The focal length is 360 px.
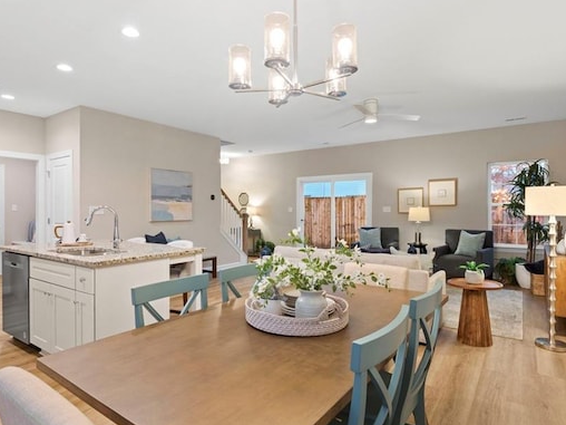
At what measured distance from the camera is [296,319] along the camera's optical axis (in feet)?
4.81

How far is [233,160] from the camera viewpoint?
10.5m

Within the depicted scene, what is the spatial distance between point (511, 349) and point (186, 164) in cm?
541

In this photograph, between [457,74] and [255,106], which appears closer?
[457,74]

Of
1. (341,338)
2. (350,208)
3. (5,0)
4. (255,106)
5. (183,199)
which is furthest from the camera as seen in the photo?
(350,208)

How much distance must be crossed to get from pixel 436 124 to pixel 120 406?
21.9 feet

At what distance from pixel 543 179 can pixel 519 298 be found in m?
2.05

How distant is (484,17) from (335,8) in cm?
117

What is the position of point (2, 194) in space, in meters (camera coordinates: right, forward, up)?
(-5.37, 6.71, 0.34)

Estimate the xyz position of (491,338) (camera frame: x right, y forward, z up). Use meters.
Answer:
(1.99, 3.62, -1.20)

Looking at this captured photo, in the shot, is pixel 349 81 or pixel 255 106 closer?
pixel 349 81

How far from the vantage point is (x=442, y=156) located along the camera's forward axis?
24.1ft

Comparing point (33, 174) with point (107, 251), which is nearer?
point (107, 251)

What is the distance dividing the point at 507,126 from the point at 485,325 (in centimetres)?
467

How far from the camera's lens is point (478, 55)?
11.8 ft

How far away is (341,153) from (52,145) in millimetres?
5877

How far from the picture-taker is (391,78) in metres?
4.16

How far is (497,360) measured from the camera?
3161 millimetres

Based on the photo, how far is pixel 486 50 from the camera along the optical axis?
3500mm

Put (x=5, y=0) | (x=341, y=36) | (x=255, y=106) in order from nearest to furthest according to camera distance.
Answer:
(x=341, y=36) → (x=5, y=0) → (x=255, y=106)

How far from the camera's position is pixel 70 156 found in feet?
16.7

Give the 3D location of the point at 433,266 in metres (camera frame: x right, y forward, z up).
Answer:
(2.57, 6.40, -0.91)

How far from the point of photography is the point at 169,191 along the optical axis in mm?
6258
